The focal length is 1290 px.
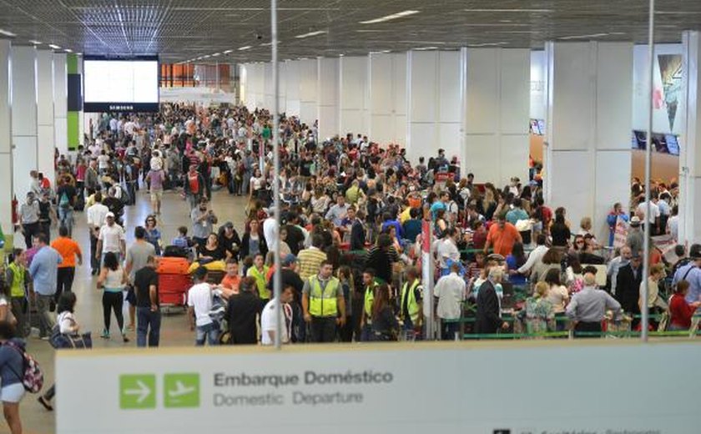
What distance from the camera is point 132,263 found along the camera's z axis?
55.3 ft

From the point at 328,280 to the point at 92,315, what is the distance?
16.5 ft

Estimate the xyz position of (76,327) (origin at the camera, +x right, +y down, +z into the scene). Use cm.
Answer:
(-272, 110, 1284)

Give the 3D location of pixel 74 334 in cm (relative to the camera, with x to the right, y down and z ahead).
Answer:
(-274, 116, 1286)

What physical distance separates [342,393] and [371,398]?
6.2 inches

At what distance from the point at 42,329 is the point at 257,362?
10146mm

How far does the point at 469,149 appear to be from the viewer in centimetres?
3044

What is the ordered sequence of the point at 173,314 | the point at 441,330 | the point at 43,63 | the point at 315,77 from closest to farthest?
the point at 441,330
the point at 173,314
the point at 43,63
the point at 315,77

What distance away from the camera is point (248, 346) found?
275 inches

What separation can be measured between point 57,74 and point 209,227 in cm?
2387

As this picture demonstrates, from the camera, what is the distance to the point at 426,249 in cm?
1405

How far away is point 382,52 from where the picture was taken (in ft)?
130

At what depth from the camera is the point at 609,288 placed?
17.1 m

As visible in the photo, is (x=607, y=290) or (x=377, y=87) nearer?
(x=607, y=290)

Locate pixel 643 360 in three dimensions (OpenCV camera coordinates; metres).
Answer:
(1.60, 0.79, 7.07)

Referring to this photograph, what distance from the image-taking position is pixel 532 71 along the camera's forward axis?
43.8 metres

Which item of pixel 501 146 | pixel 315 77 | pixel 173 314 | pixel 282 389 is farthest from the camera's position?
pixel 315 77

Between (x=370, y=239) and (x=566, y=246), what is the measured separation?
11.5ft

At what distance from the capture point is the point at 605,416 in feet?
23.1

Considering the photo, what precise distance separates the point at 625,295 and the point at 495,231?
323cm

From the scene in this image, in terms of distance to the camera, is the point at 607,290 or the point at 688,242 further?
the point at 688,242

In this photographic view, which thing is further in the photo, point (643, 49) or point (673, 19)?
point (643, 49)

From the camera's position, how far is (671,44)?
3416 cm
